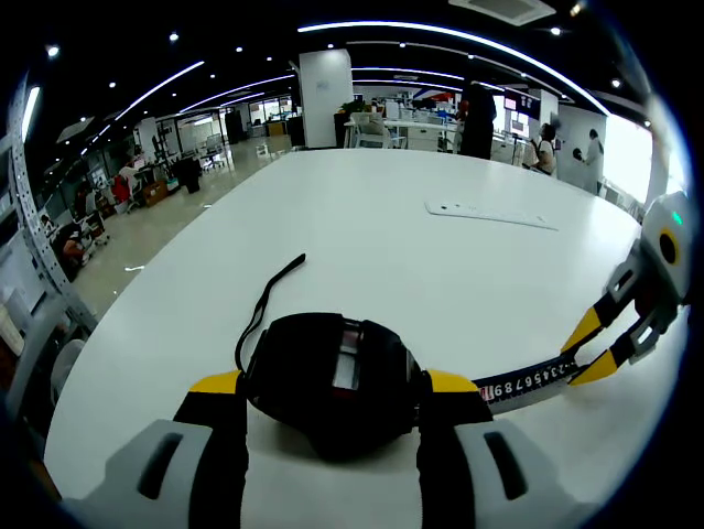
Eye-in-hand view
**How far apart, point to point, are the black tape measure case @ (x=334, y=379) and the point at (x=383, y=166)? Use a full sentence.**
The straight-line distance between the black tape measure case @ (x=334, y=379) and the point at (x=383, y=166) is 60.4 cm.

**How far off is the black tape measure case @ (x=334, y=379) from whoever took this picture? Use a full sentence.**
The z-distance from the camera to the black tape measure case @ (x=334, y=379) is 7.9 cm.

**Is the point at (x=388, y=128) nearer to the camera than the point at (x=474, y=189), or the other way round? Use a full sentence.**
Between the point at (x=474, y=189) and the point at (x=388, y=128), the one more in the foreground is the point at (x=474, y=189).

